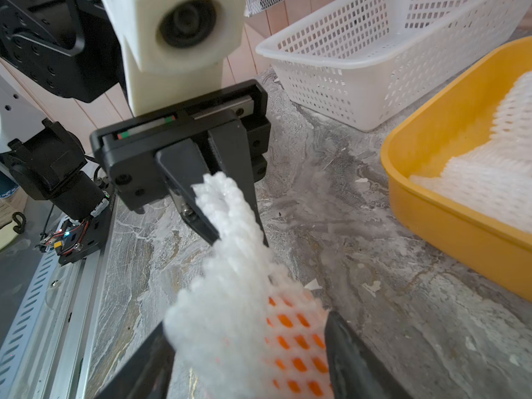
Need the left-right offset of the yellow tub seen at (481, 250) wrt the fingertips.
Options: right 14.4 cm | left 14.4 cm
right 14.4 cm
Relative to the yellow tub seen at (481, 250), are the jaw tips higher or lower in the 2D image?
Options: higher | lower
lower
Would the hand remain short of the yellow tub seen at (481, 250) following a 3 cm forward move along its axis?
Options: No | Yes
Yes
